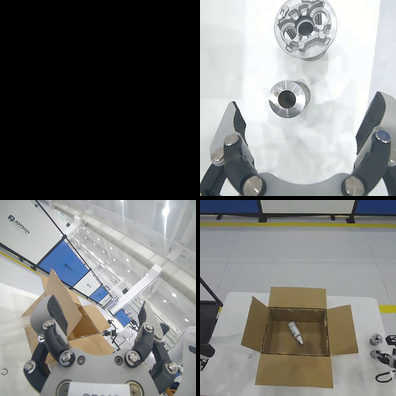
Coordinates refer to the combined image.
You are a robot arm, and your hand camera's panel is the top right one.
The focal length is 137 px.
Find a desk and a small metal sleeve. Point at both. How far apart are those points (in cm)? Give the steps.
Desk: pixel (218, 23), depth ≈ 19.6 cm
Small metal sleeve: pixel (288, 103), depth ≈ 14.5 cm
Gap in the image plane ≈ 15.8 cm
Depth gap = 19.6 − 14.5 = 5.1 cm
Straight-line distance = √(gap in the image plane² + depth gap²) = √(15.8² + 5.1²) = 16.6 cm
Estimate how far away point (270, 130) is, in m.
0.197
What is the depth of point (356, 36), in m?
0.173
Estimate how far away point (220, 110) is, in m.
0.208
